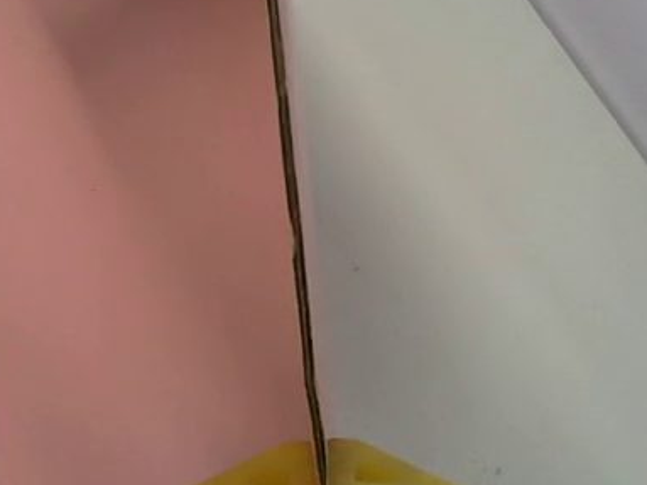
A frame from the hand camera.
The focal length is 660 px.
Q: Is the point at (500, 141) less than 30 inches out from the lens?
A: Yes
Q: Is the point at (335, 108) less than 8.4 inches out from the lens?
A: No
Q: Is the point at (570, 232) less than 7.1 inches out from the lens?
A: No
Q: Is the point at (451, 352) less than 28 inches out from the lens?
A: Yes
